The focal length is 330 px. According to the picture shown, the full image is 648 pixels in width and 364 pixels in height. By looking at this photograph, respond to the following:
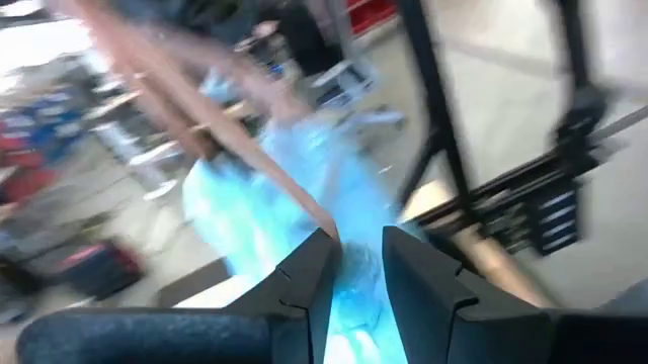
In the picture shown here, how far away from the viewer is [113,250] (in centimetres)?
232.9

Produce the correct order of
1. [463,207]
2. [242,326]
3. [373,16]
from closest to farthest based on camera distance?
1. [242,326]
2. [463,207]
3. [373,16]

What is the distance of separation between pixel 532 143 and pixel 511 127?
0.206 metres

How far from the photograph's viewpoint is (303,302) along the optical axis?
0.060 metres

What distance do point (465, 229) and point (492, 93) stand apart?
6.626 feet

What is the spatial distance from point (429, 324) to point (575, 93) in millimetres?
649

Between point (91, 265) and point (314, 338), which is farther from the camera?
point (91, 265)

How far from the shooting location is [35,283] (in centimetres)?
293.6

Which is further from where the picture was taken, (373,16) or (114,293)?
(373,16)

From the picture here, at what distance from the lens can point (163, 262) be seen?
2476 millimetres

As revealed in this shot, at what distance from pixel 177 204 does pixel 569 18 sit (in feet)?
10.599

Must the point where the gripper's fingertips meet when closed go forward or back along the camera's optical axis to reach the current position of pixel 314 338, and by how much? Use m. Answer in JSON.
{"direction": "back", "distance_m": 0.039}

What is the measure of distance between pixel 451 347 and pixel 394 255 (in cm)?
3.2

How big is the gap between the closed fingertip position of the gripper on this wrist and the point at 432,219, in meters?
0.637

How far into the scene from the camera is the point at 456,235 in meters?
0.672

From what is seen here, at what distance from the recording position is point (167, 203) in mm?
3254

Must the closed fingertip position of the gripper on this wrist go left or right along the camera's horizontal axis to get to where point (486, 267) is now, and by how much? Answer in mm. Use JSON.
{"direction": "right", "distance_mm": 279}

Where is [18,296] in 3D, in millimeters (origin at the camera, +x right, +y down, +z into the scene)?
(-2657, 970, 2809)

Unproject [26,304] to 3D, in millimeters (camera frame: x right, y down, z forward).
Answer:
(-2595, 1043, 2816)

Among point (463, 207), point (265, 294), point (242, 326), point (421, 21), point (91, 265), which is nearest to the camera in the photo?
point (242, 326)

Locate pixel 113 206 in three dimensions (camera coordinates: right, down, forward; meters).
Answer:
(-2.392, 0.248, 3.665)

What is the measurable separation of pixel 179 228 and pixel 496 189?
267.3 centimetres

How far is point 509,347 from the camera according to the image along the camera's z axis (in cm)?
4.4

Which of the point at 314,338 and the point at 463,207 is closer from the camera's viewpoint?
the point at 314,338

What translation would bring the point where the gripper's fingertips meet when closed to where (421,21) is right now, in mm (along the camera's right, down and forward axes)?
(119, -240, 331)

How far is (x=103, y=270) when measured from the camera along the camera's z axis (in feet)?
7.720

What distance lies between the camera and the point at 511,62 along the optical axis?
252.6 cm
